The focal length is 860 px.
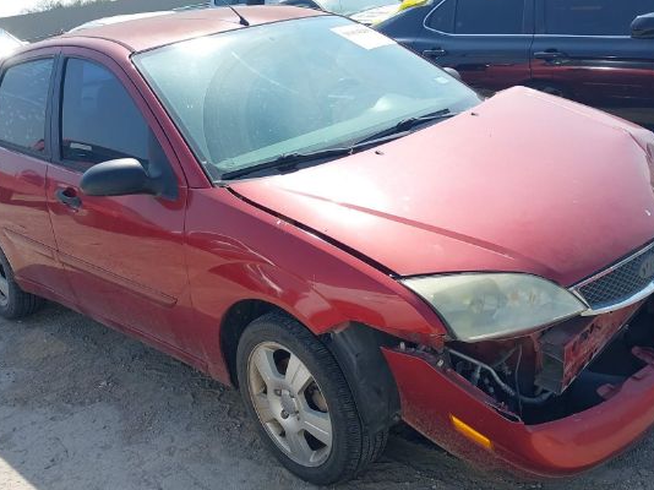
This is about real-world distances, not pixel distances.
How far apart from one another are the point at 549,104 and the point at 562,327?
1.63 metres

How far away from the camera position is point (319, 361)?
305 cm

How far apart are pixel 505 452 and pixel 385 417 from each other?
472 mm

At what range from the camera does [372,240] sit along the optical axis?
2.95 meters

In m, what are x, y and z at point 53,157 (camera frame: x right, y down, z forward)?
(-1.38, -0.44, 4.34)

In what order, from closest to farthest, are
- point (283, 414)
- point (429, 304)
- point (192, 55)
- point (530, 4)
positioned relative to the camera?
point (429, 304), point (283, 414), point (192, 55), point (530, 4)

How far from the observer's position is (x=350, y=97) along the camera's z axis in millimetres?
4037

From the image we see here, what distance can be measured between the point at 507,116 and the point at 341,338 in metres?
1.52

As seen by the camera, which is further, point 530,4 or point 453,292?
point 530,4

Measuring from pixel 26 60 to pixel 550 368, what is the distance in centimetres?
347

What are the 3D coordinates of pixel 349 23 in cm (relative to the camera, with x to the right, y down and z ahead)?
(12, -119, 471)

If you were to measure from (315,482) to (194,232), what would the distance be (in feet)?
3.61

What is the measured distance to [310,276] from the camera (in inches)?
118

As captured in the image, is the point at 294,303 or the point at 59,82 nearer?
the point at 294,303

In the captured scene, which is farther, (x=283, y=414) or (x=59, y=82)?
(x=59, y=82)

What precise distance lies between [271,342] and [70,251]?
62.6 inches

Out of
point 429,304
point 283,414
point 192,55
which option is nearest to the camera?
point 429,304

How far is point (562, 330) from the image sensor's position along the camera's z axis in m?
2.83

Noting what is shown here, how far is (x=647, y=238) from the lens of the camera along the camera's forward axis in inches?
122

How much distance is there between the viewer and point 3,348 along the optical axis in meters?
5.24

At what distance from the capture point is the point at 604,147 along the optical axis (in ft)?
11.9

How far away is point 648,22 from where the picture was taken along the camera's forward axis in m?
5.88

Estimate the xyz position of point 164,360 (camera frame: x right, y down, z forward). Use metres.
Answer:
(-0.89, 0.64, 4.69)
